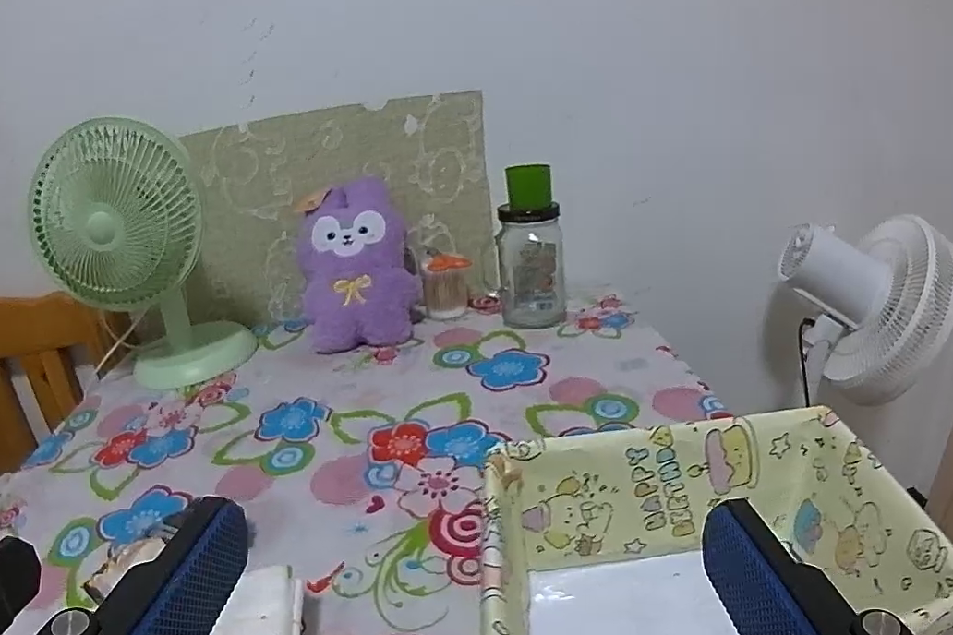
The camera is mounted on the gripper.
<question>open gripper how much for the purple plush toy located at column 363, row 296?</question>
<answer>Just about 4.7 inches.</answer>
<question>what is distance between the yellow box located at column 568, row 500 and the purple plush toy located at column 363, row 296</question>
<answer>My estimate is 16.4 inches.</answer>
